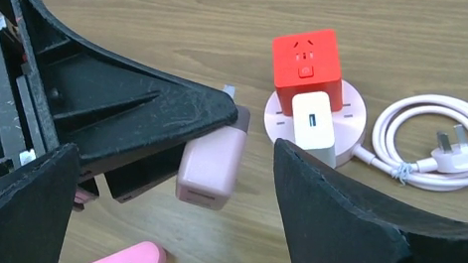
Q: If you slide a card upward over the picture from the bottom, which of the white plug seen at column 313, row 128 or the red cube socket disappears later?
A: the red cube socket
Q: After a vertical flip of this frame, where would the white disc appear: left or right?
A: right
